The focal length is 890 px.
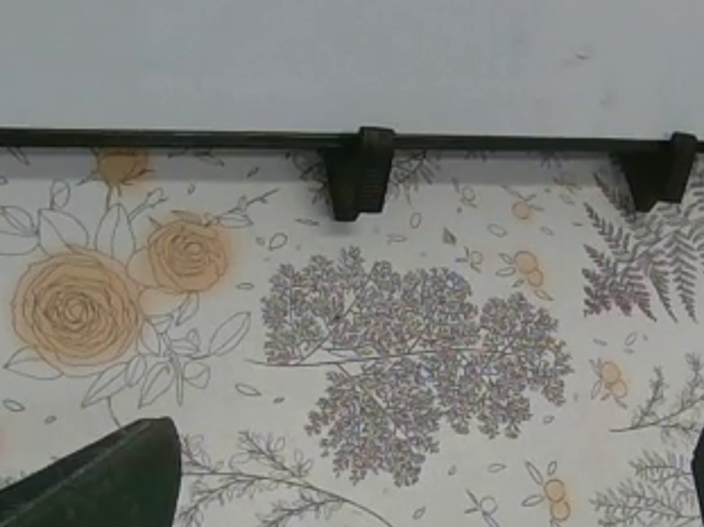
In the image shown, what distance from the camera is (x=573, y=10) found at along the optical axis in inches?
13.82

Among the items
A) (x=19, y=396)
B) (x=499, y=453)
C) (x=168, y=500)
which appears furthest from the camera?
(x=499, y=453)

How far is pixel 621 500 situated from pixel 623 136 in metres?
0.153

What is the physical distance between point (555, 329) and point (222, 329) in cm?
14.1

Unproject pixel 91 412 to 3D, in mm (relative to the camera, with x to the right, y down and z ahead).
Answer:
(-80, 47, 282)

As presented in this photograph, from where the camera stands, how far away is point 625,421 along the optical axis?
36.3 centimetres

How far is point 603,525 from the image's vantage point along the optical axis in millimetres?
340

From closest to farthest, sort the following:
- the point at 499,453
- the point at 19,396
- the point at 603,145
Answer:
the point at 19,396 < the point at 499,453 < the point at 603,145

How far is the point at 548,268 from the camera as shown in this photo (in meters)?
0.376

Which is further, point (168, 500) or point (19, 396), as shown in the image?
point (19, 396)

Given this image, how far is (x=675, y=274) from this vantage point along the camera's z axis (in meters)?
0.405

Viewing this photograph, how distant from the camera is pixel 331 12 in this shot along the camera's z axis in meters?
0.314

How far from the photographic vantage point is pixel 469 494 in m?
0.322

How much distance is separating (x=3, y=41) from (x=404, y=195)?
0.152 metres

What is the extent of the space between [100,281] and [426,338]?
0.119 m

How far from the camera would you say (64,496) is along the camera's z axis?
0.355ft

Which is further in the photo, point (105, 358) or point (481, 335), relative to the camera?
point (481, 335)

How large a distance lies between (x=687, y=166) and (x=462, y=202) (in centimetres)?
10.4

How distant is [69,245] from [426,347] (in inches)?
5.16

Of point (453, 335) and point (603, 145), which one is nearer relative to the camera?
point (453, 335)

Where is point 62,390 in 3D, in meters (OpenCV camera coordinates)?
(-0.089, 0.040, 0.281)

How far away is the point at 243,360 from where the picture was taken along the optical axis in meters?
0.308

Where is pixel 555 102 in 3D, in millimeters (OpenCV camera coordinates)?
(82, -64, 356)
